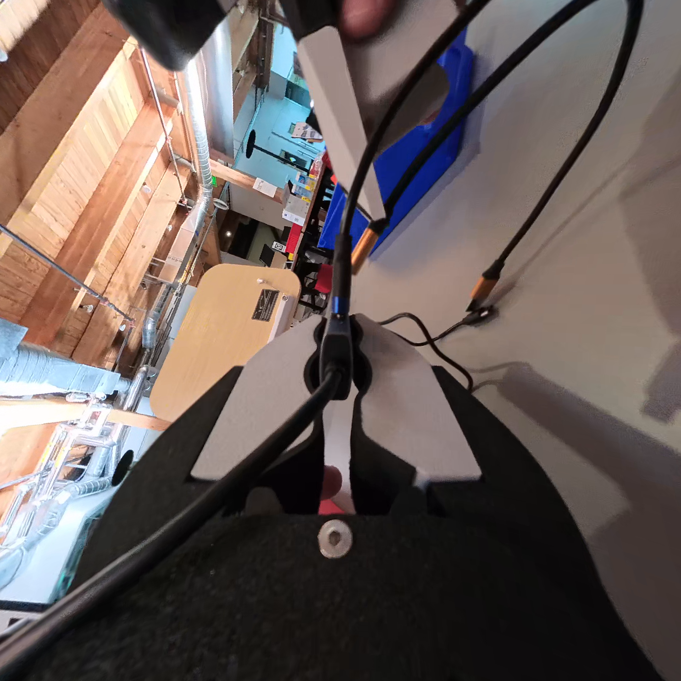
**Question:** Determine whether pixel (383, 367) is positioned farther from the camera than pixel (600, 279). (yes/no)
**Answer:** no

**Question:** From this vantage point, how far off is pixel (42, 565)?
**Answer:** I'd estimate 149.6 inches.

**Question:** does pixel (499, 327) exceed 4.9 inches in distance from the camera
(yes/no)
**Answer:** yes

